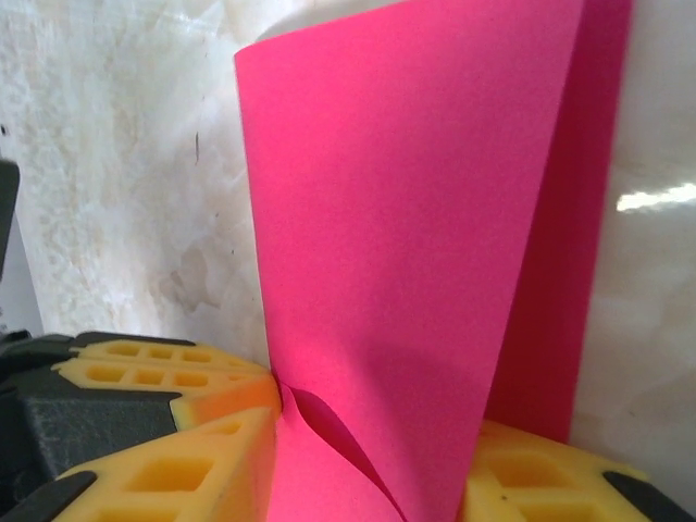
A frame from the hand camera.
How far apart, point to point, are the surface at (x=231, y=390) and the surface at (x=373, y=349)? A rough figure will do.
2 inches
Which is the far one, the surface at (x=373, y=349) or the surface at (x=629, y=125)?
Probably the surface at (x=373, y=349).
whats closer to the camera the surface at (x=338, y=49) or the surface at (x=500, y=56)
The surface at (x=500, y=56) is closest.
